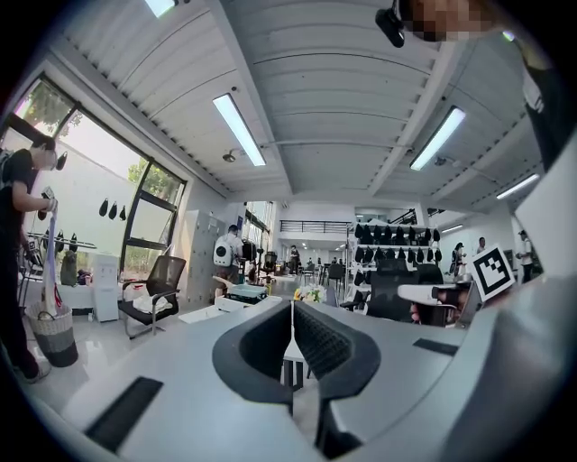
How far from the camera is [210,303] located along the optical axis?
2.481 meters

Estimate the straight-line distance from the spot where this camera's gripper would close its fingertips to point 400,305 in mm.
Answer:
1520

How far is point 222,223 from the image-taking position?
2.968 metres

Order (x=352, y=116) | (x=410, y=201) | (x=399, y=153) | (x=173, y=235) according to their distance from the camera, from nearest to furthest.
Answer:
(x=352, y=116), (x=399, y=153), (x=173, y=235), (x=410, y=201)

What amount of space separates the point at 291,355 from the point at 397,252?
2.726 m

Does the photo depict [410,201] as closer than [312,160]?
No

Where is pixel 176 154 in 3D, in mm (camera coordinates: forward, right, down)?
(1896, -2148, -1446)

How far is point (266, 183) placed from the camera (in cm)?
328.7

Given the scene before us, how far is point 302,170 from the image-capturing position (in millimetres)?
2701

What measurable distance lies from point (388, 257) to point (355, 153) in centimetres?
197.0

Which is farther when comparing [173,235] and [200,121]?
[173,235]

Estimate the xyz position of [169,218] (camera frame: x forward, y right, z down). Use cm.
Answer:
(232.2, -256.5, -27.4)

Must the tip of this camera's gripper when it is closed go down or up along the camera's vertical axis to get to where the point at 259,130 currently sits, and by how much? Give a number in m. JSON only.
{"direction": "up", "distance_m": 1.592}

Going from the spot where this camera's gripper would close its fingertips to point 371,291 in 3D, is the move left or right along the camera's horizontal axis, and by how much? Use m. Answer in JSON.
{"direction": "right", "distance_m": 0.898}

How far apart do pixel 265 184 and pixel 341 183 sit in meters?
1.860

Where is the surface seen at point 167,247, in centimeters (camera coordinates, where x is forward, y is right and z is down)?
(221.1, -253.1, 32.8)

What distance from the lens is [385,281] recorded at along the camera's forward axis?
122.4 cm

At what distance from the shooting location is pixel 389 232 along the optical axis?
2.282 meters

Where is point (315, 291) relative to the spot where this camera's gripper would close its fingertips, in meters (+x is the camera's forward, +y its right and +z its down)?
(0.728, 0.150, 0.340)

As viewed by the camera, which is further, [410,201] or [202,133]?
[410,201]

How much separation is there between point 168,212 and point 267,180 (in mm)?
2356

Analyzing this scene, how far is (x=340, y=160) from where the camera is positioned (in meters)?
2.257

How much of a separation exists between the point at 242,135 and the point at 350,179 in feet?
7.652

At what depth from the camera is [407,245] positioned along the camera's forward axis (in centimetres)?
212.5

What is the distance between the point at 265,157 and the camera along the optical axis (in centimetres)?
236.2

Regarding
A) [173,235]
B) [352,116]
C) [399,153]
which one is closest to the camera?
[352,116]

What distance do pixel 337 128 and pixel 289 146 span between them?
0.822 metres
